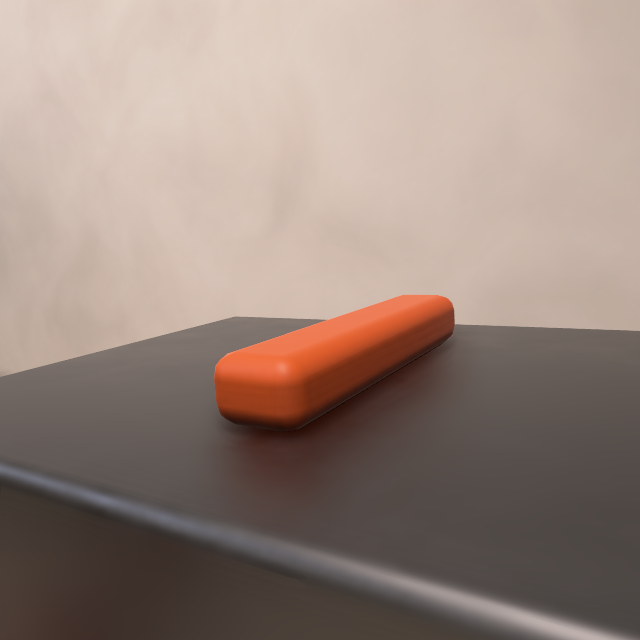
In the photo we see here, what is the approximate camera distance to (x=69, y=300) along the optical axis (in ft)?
6.370

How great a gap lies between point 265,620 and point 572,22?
1.171 meters

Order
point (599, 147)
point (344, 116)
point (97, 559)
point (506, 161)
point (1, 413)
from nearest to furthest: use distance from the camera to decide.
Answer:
point (97, 559)
point (1, 413)
point (599, 147)
point (506, 161)
point (344, 116)

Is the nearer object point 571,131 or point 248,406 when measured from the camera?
point 248,406

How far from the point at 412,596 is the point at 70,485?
140 millimetres

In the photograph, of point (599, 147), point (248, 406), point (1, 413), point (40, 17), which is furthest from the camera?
point (40, 17)

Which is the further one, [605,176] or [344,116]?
[344,116]

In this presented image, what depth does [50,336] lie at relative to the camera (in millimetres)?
2034

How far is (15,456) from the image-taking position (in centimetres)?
24.7

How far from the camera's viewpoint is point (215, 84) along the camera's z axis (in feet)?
4.831

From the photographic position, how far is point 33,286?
2.036 m

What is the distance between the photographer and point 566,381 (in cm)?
30.4

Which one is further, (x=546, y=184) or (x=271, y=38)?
(x=271, y=38)

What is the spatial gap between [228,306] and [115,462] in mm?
1359

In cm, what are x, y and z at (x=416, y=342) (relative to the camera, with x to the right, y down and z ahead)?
(5.9, 1.4, 35.2)

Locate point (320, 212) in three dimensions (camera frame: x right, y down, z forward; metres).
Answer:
(0.001, -0.259, 1.376)

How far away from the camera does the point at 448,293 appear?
124.5cm

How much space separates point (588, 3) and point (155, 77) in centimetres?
108.8

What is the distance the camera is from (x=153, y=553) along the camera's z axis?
0.191m

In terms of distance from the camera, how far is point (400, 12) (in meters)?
1.195

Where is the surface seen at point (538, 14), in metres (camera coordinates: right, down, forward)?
(0.406, -0.568, 1.063)

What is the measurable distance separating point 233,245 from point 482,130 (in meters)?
0.700

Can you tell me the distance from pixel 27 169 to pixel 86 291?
18.66 inches
